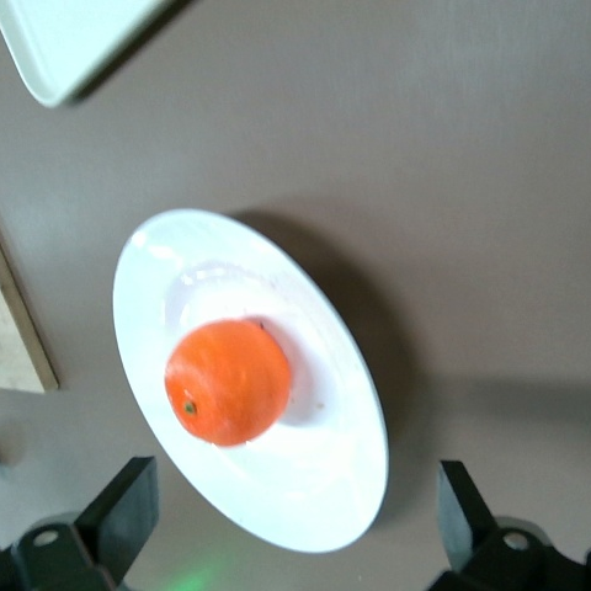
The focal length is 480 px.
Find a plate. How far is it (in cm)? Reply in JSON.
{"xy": [303, 485], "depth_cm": 29.5}
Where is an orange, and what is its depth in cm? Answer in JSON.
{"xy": [227, 372], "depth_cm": 24.6}
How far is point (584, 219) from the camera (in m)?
0.172
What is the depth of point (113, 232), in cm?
35.5
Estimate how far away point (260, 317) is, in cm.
28.2
